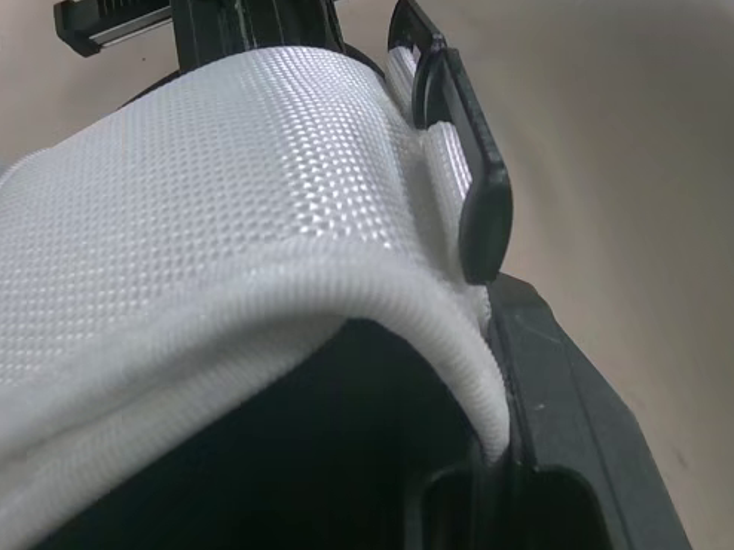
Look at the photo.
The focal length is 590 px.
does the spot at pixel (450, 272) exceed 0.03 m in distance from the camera yes
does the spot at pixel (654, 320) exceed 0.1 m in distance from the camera yes
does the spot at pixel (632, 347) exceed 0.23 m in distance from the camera no
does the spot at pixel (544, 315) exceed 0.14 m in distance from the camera no
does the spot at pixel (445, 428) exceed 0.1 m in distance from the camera no
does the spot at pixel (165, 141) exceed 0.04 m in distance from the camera yes
